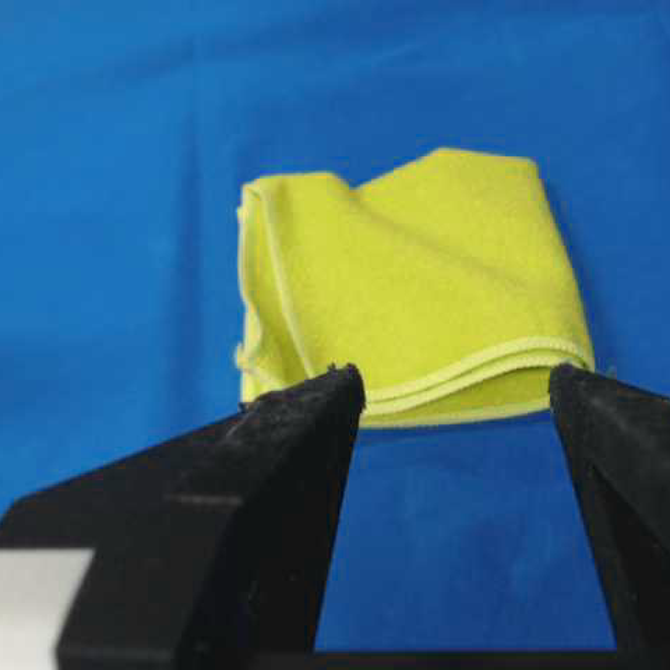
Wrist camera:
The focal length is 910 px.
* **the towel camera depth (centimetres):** 39.6
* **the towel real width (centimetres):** 14.3
